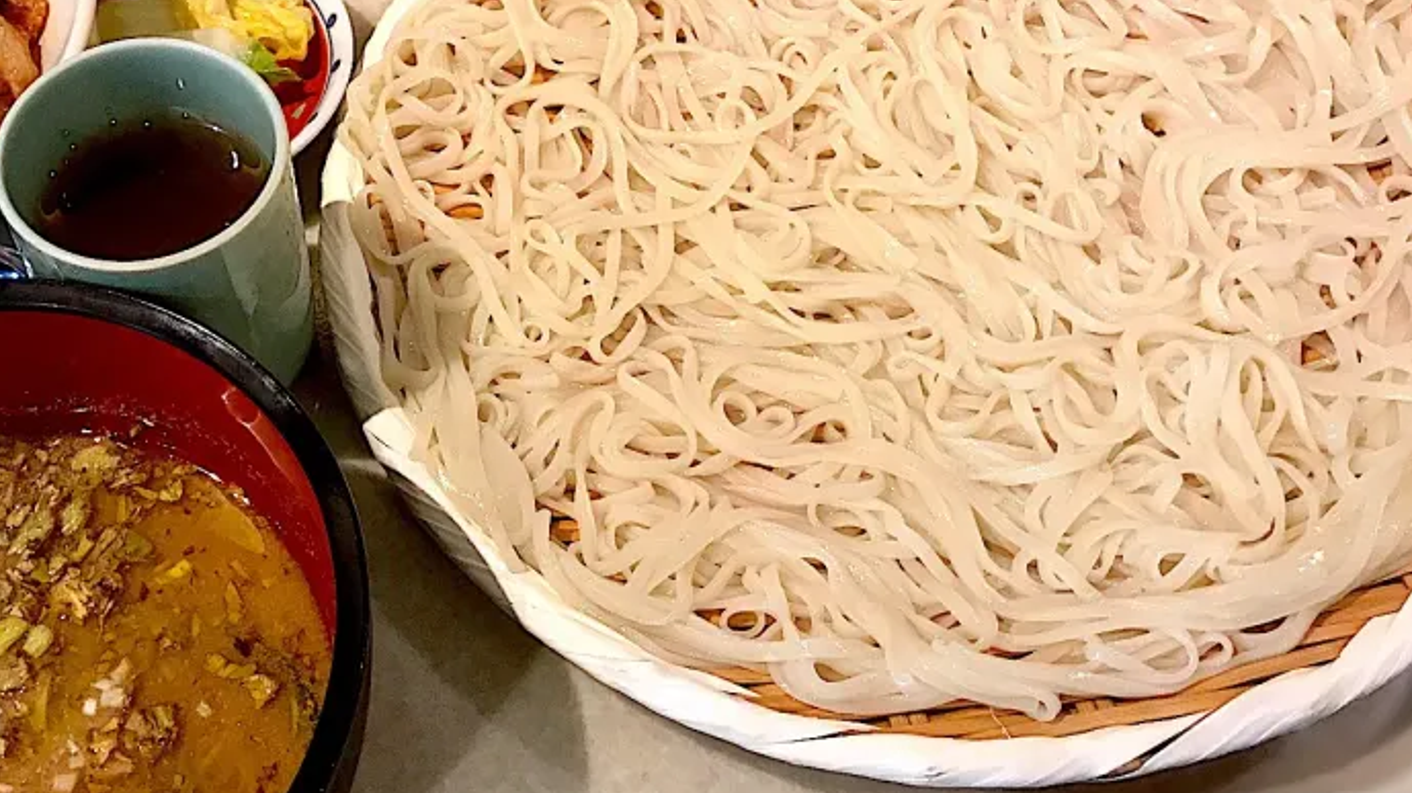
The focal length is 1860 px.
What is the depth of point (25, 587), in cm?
38.6
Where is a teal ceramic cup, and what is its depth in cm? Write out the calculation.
Position in the image: (195, 275)
Edge pixels: (52, 70), (310, 332)
Apparent span = sqrt((310 - 52)^2 + (332 - 70)^2) = 368 px
True span: about 8.1 cm
Distance from the camera = focal length * true span / apparent span = 1860 * 8.1 / 368 = 40.9 cm
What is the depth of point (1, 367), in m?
0.397
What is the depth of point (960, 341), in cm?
42.2
